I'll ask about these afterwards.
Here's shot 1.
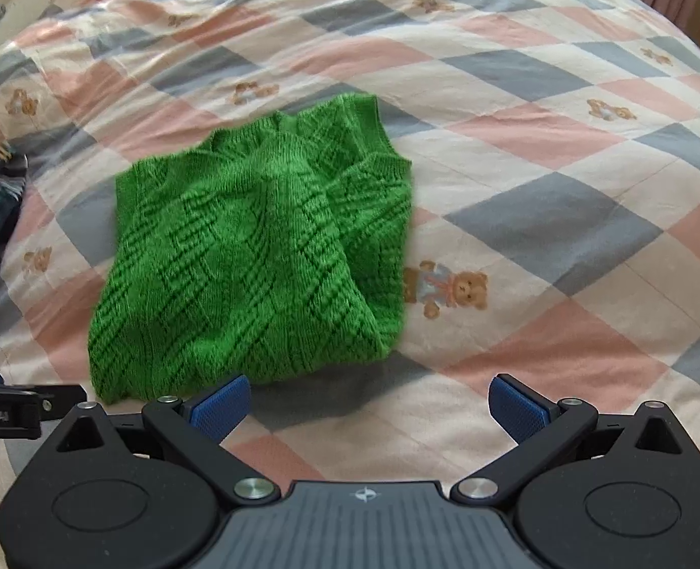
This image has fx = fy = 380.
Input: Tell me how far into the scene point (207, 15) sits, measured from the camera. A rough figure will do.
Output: It's about 54 centimetres away.
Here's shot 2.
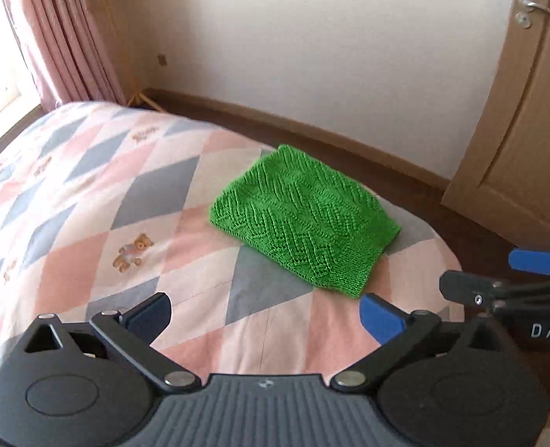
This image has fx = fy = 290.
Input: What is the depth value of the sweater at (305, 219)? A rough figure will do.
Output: It's about 45 centimetres away.
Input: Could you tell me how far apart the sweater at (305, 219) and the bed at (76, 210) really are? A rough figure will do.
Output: Just about 50 centimetres.
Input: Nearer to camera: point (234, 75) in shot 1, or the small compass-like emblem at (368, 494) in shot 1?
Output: It looks like the small compass-like emblem at (368, 494) in shot 1 is nearer.
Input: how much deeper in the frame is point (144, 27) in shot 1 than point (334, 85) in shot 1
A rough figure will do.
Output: I'd say 12 centimetres.
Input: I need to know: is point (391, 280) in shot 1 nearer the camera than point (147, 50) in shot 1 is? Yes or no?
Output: Yes
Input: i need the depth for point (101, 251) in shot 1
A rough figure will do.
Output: It's about 34 centimetres away.
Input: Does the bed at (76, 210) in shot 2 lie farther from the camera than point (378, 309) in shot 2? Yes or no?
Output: Yes
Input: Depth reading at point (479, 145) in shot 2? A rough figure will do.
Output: Maybe 93 centimetres.
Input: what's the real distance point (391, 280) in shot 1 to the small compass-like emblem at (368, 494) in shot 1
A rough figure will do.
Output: That's roughly 24 centimetres.
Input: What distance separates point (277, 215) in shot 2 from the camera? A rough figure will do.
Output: Looks like 45 centimetres.
